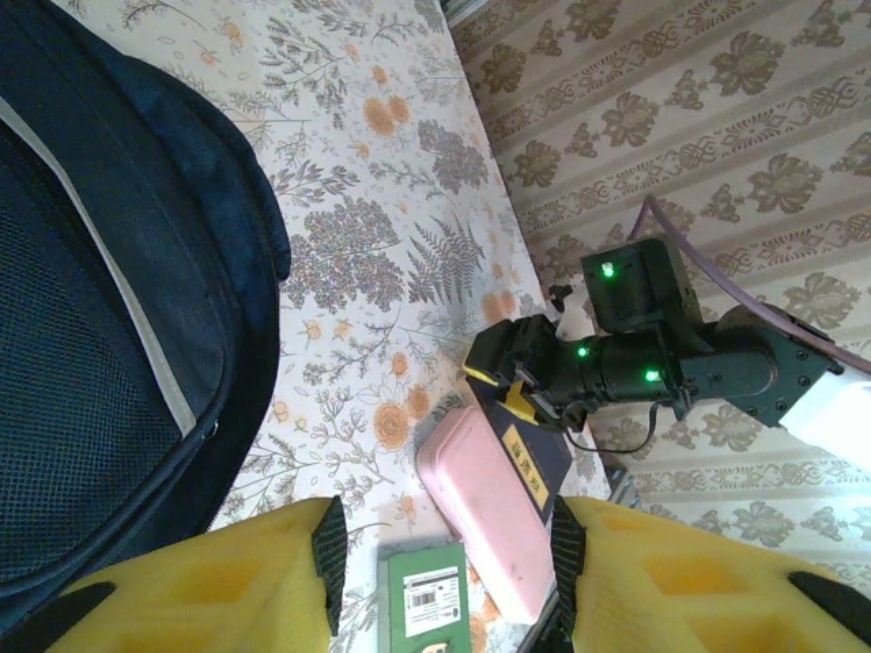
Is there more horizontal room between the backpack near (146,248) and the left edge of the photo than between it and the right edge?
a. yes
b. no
b
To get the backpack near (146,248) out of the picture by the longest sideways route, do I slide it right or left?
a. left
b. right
b
